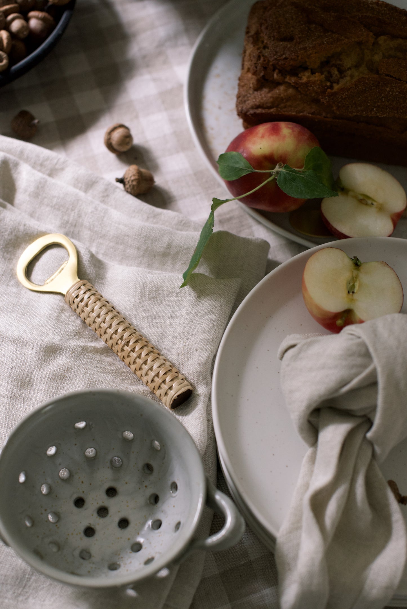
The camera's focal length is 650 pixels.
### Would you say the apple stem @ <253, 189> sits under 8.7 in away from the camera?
No.

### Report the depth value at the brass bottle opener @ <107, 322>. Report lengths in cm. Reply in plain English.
Looking through the camera, the brass bottle opener @ <107, 322> is about 42.7 cm away.

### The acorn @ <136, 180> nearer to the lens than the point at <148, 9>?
Yes.

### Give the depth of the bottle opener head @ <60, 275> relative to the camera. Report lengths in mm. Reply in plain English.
Looking through the camera, the bottle opener head @ <60, 275> is about 454 mm away.

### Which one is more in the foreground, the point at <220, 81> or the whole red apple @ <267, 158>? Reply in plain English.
Between the point at <220, 81> and the whole red apple @ <267, 158>, the one closer to the camera is the whole red apple @ <267, 158>.

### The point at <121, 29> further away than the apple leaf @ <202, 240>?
Yes.

